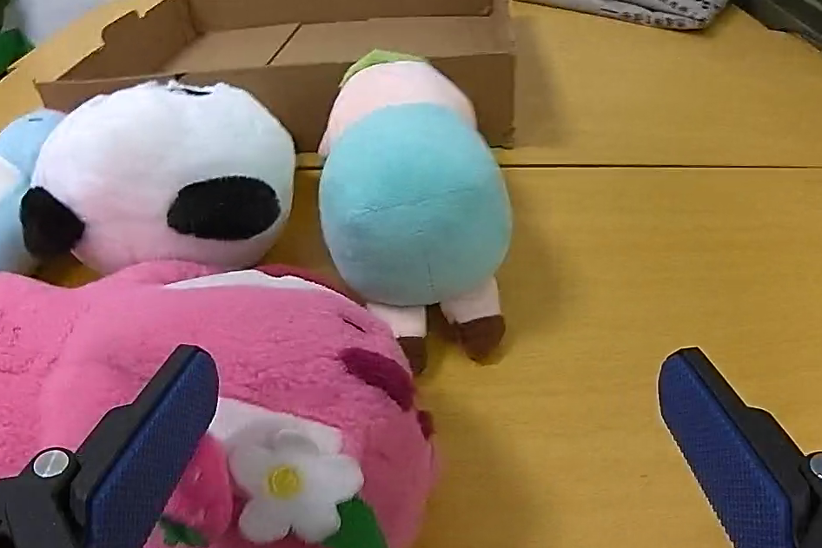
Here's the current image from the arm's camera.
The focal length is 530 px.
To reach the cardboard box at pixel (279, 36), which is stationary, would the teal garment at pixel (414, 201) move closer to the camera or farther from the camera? farther
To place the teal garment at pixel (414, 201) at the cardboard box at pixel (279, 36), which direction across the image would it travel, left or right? left
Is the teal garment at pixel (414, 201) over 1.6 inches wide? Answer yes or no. yes
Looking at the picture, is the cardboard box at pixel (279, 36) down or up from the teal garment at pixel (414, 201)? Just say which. up
